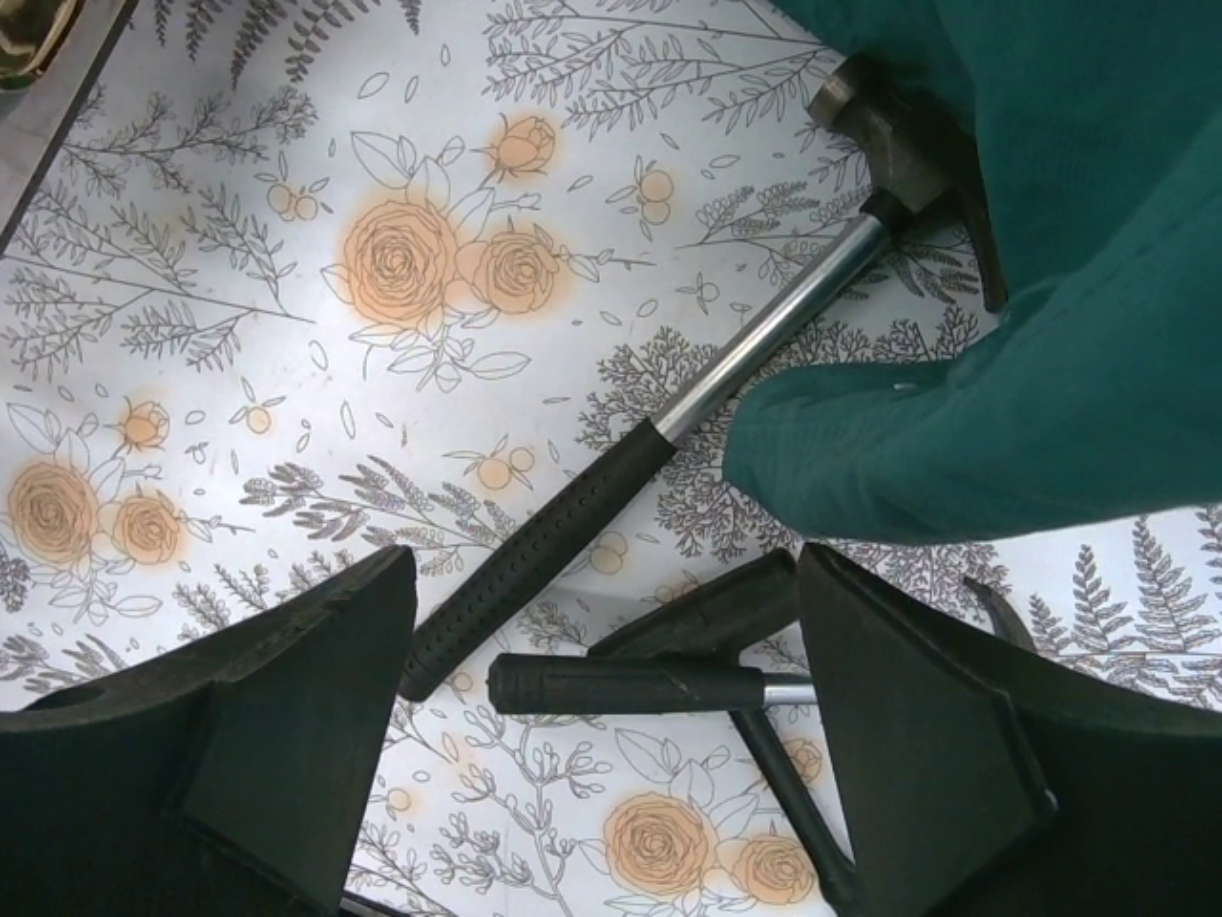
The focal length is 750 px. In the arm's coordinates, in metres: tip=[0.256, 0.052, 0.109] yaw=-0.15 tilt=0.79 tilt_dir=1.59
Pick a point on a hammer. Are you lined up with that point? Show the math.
Hammer: pixel (919, 153)
Where the gripper would land if lowered vertically: (658, 496)
Error right in the image ≈ 0.074 m
Error up in the image ≈ 0.100 m
Image right, in the arm's axes = (cos(yaw), sin(yaw)) = (cos(-0.15), sin(-0.15)) = (0.989, -0.149)
Image up, in the arm's axes = (-sin(yaw), cos(yaw)) = (0.149, 0.989)
Move = error right · image right + error up · image up = 0.074 · (0.989, -0.149) + 0.100 · (0.149, 0.989) = (0.088, 0.088) m
Goal = tip + move = (0.256, 0.052) + (0.088, 0.088) = (0.344, 0.140) m
Distance to move = √(0.088² + 0.088²) = 0.124 m
Lined up (within 0.02 m)? 0.124 ≥ 0.02, so no
